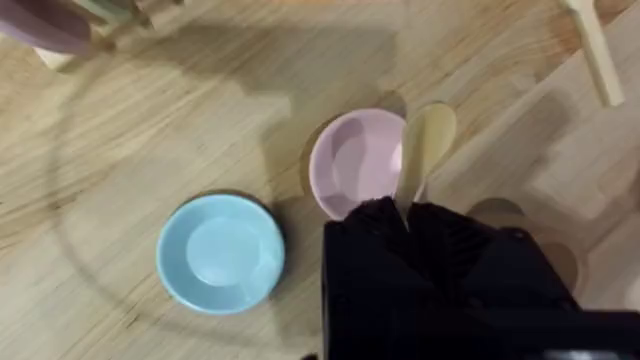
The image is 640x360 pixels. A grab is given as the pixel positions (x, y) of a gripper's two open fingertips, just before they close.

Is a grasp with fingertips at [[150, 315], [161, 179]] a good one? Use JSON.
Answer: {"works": false, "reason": "slips"}

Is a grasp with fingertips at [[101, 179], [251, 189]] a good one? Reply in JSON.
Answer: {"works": false, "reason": "slips"}

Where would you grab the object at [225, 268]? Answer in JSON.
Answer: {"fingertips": [[153, 233], [289, 268]]}

